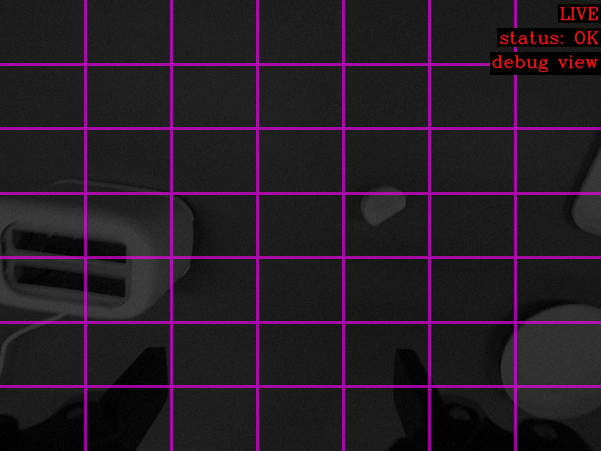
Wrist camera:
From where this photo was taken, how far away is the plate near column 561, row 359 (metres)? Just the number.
0.618
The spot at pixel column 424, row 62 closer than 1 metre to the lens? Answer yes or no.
Yes.
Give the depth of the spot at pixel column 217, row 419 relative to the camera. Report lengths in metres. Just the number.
0.664
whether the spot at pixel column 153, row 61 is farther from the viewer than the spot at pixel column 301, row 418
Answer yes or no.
No.
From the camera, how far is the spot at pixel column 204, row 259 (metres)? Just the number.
0.598
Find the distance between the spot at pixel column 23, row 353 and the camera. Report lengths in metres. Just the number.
0.644
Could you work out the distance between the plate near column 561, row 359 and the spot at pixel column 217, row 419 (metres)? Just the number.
0.582
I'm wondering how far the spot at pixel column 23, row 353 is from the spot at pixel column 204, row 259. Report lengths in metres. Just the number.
0.355
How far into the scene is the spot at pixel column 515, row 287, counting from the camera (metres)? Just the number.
0.596
